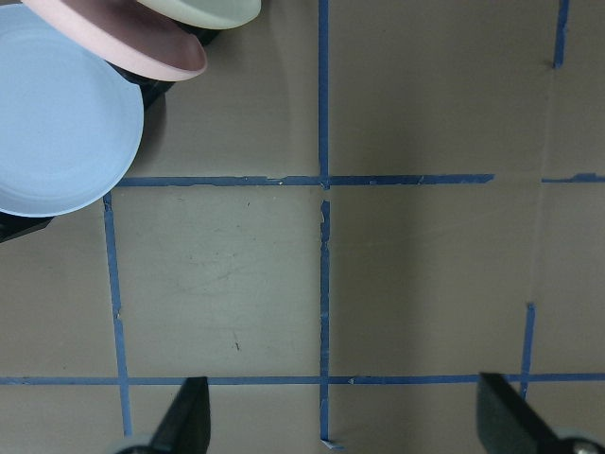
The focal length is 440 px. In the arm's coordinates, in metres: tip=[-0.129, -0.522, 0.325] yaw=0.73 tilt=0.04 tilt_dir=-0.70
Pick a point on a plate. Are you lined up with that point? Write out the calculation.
Plate: pixel (70, 113)
Spot straight below the gripper: (316, 233)
Error right in the picture ≈ -0.248 m
Error up in the picture ≈ 0.134 m
Picture right, in the arm's axes = (cos(yaw), sin(yaw)) = (cos(0.73), sin(0.73)) = (0.745, 0.667)
Picture up, in the arm's axes = (-sin(yaw), cos(yaw)) = (-0.667, 0.745)
Move = error right · picture right + error up · picture up = -0.248 · (0.745, 0.667) + 0.134 · (-0.667, 0.745) = (-0.274, -0.066) m
New position = tip + move = (-0.129, -0.522) + (-0.274, -0.066) = (-0.403, -0.588) m
Length of the move = √((-0.274)² + (-0.066)²) = 0.282 m
Lined up (within 0.02 m)? 0.282 ≥ 0.02, so no
